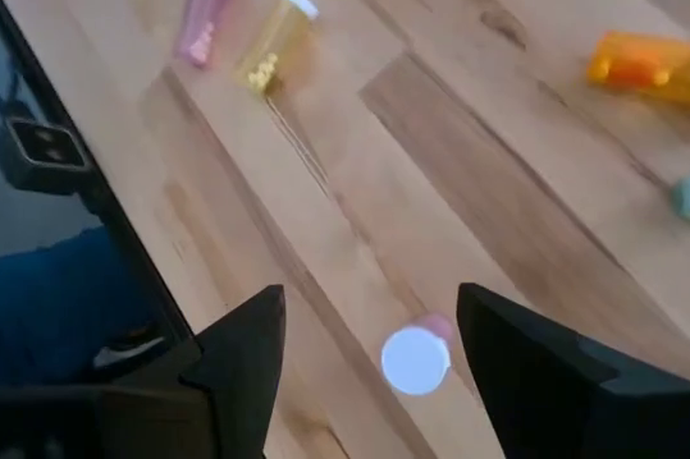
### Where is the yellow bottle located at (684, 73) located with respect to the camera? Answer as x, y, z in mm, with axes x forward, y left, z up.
(184, -156, 70)

